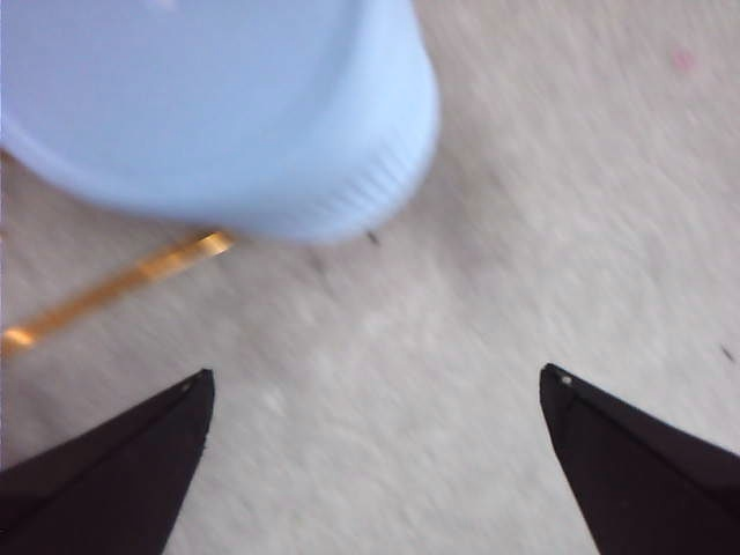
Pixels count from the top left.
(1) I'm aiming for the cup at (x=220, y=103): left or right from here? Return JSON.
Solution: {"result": "left"}
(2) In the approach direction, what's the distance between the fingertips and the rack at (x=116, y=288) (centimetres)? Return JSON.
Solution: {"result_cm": 7.2}
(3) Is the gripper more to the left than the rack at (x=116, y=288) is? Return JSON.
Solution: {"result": false}
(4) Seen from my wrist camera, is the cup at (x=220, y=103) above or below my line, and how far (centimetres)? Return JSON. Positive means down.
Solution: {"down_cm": -6.8}
